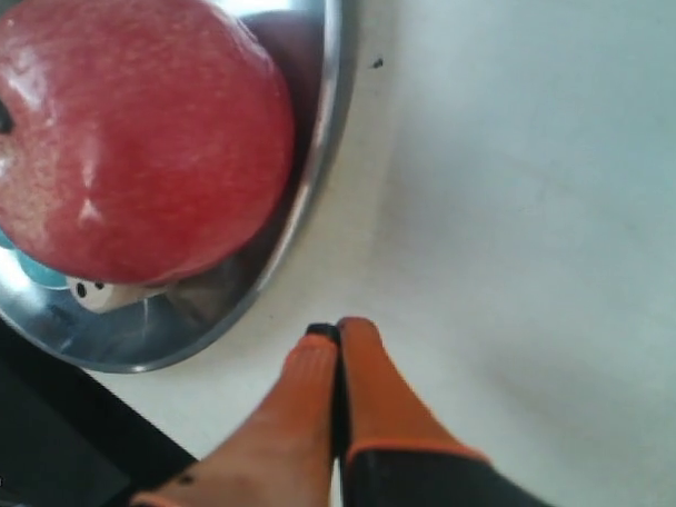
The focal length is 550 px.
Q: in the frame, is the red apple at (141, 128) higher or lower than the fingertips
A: higher
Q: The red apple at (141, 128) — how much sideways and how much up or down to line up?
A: left 1.6 inches; up 2.0 inches
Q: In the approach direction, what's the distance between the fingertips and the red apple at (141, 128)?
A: 0.4 inches
